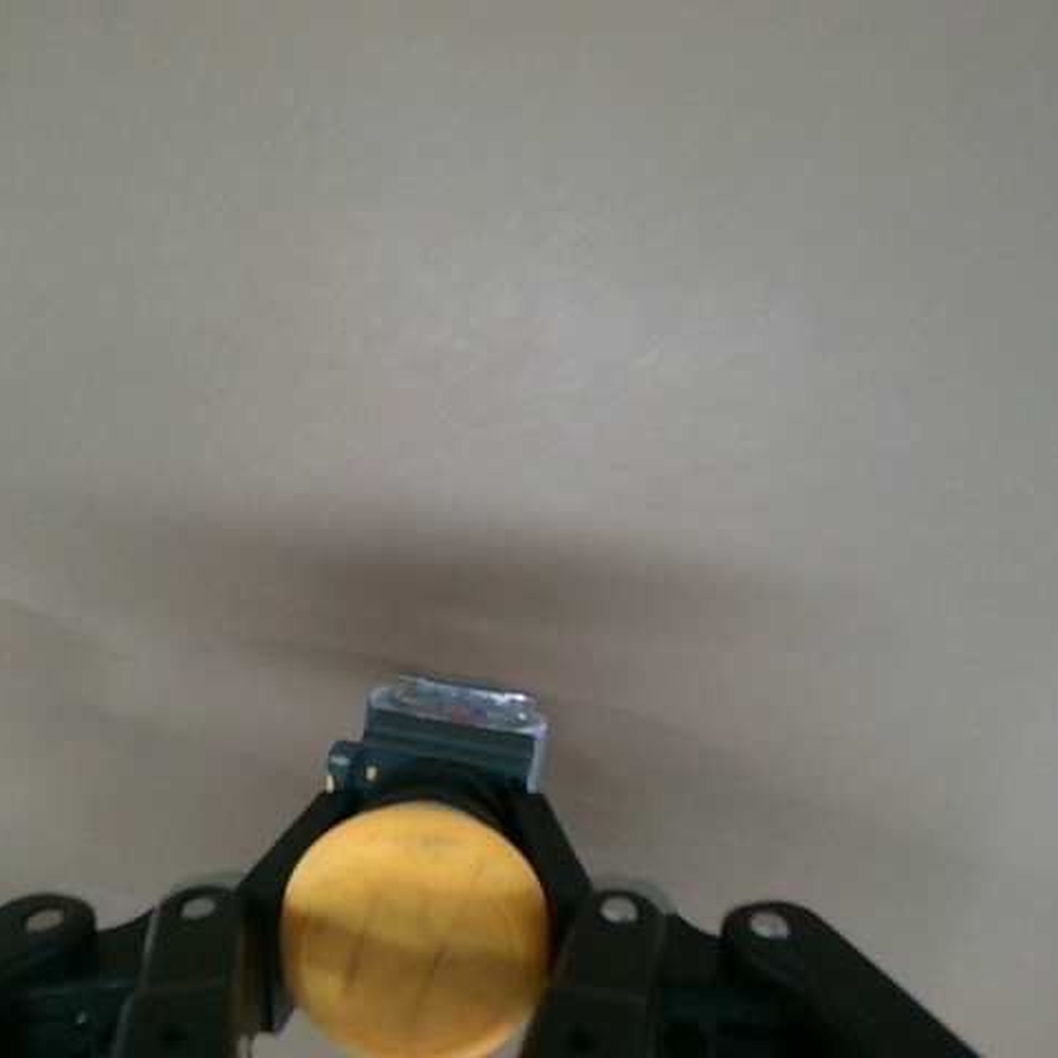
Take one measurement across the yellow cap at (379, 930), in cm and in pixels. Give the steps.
Physical size ~ 3.7 cm
Endpoints: (283, 930), (547, 930)
Apparent size = 547 - 283 = 264 px
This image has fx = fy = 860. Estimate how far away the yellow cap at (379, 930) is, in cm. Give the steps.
Distance = focal length * physical size / apparent size = 860 * 3.7 / 264 = 12.1 cm
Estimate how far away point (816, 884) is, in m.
0.216
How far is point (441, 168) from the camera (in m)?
0.205
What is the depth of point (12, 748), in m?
0.221
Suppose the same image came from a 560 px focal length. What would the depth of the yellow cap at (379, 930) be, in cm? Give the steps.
Distance = focal length * physical size / apparent size = 560 * 3.7 / 264 = 7.8 cm
